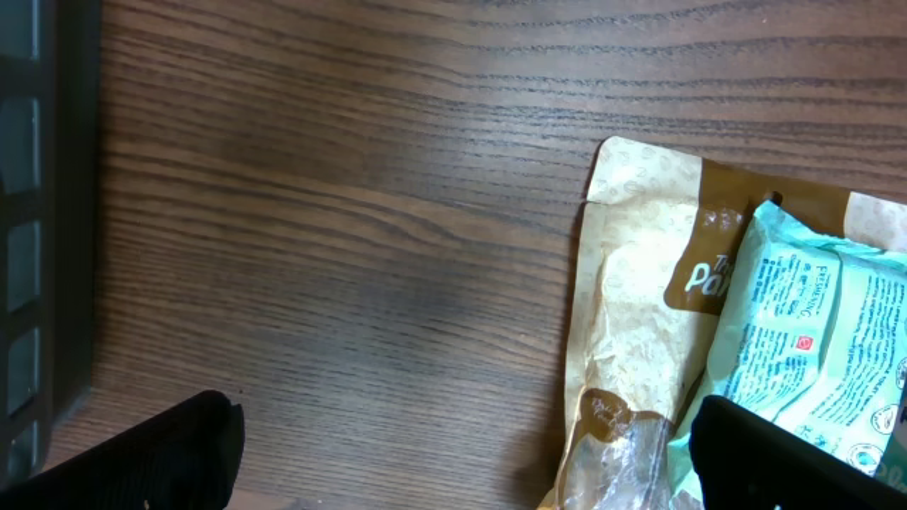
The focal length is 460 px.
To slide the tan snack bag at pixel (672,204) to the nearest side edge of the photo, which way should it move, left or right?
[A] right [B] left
[A]
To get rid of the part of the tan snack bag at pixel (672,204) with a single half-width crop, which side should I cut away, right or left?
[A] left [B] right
[B]
